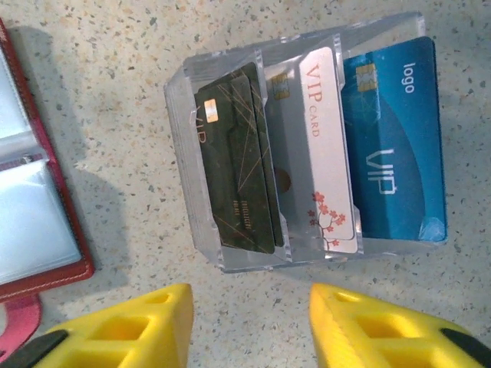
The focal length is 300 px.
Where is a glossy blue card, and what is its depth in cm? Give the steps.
Position in the image: (395, 153)
Edge pixels: (386, 48), (400, 239)
Span in the image = √((400 − 386)² + (239 − 48)²) = 192 px
Real span ≈ 8.5 cm
Depth = focal length × real span ÷ span in the image = 300 × 8.5 ÷ 192 = 13.3 cm
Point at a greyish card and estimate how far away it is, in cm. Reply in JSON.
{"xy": [278, 146], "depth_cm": 14.8}
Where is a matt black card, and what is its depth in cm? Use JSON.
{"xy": [234, 169], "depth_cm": 14.9}
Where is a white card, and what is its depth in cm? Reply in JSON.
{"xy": [330, 146], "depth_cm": 13.3}
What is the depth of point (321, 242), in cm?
14.8
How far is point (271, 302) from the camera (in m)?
0.200
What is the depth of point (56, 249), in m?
0.176
